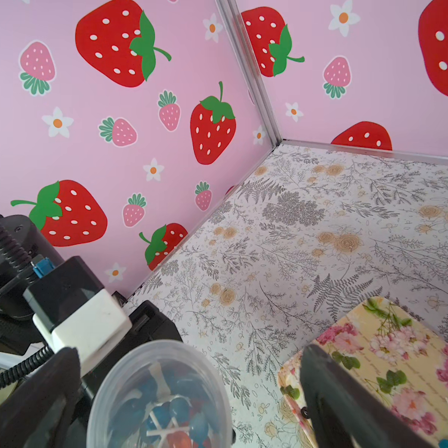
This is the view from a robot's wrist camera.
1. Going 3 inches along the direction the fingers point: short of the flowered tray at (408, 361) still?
yep
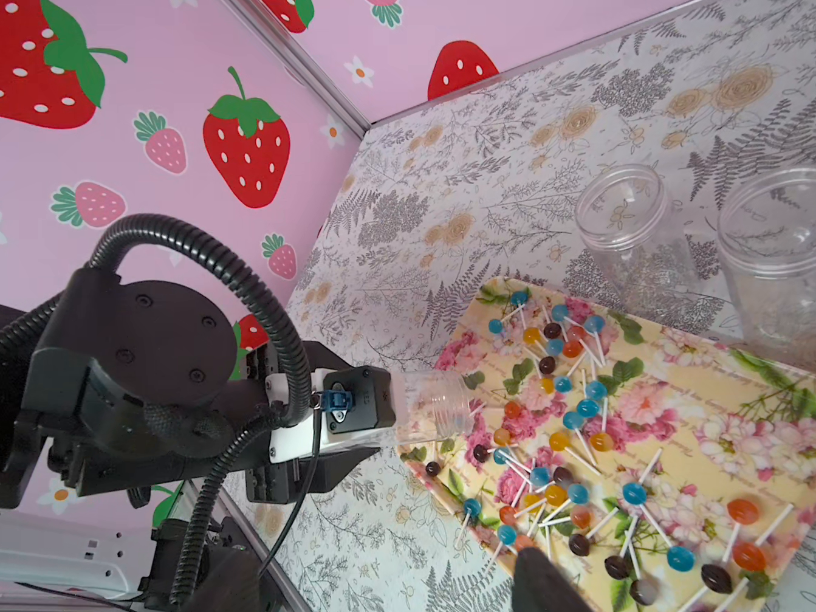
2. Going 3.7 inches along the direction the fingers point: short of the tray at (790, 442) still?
yep
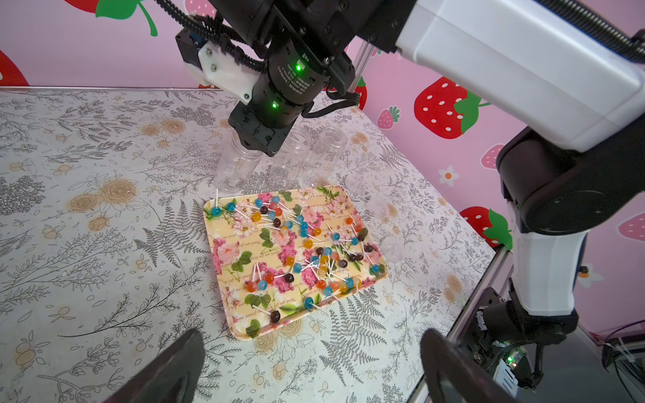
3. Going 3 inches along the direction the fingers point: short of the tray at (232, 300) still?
yep
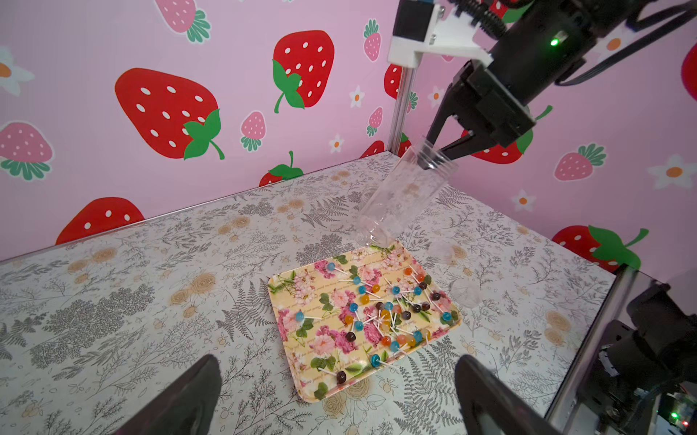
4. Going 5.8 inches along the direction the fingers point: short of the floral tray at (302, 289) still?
yep
